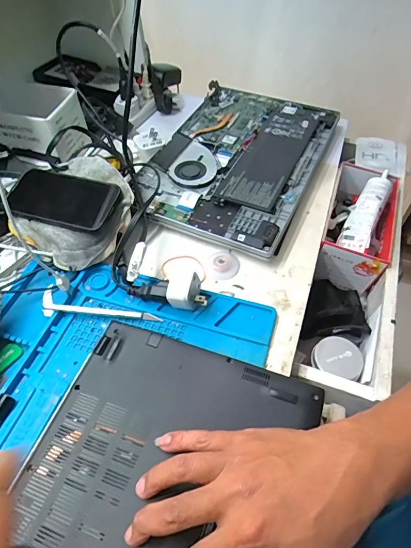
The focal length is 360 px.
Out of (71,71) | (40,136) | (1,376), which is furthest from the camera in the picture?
(71,71)

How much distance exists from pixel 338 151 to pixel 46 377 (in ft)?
1.891

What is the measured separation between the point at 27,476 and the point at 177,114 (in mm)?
646

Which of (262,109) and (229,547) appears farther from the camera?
(262,109)

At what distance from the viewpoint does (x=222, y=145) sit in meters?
0.602

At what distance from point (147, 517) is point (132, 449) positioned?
65mm

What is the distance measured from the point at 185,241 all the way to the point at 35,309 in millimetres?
207

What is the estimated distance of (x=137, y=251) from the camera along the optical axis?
1.411ft

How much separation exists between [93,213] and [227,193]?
0.188 metres

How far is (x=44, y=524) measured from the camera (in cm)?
28.9

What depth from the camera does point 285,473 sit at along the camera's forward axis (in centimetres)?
25.3

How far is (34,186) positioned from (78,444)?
336mm

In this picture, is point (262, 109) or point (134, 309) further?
point (262, 109)

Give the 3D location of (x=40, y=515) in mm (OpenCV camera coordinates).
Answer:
(-134, 195, 293)

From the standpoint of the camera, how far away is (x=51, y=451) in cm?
32.4

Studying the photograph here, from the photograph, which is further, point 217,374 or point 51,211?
point 51,211

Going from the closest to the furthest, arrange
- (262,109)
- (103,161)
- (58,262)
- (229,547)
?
(229,547), (58,262), (103,161), (262,109)

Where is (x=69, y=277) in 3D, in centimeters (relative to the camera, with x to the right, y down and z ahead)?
(-17.3, 0.4, 46.2)

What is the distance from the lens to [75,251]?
1.482ft

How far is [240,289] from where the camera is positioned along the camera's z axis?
0.448m

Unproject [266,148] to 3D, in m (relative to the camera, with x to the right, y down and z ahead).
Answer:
(0.097, -0.199, 0.576)

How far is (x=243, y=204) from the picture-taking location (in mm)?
503

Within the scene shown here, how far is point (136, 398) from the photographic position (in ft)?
1.139
